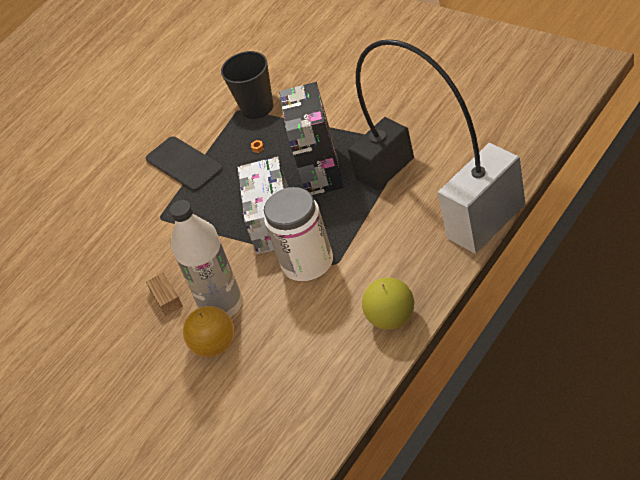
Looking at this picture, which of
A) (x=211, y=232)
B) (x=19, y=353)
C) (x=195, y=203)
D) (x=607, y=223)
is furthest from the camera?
(x=195, y=203)

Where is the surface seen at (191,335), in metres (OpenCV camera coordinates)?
(-0.185, 0.138, 1.757)

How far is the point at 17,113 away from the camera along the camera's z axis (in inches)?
90.04

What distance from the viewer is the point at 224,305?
1821 mm

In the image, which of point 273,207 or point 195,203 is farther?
point 195,203

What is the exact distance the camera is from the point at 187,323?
5.799ft

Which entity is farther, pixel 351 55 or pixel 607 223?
pixel 351 55

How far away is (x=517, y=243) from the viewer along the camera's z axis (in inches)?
111.72

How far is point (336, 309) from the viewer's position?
1809mm

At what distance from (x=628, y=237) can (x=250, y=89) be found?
0.699 m

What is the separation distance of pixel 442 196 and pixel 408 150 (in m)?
0.205

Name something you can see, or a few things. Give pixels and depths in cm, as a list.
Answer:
- jar (298, 234): 177.4 cm
- box (311, 138): 188.5 cm

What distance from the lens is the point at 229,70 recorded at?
2.110 m

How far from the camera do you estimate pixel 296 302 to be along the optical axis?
1834 mm

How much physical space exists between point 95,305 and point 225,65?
1.580 feet

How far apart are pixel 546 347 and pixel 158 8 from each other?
3.910ft

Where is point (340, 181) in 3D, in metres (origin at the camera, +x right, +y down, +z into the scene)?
(0.033, -0.094, 1.960)

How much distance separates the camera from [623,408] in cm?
198.8
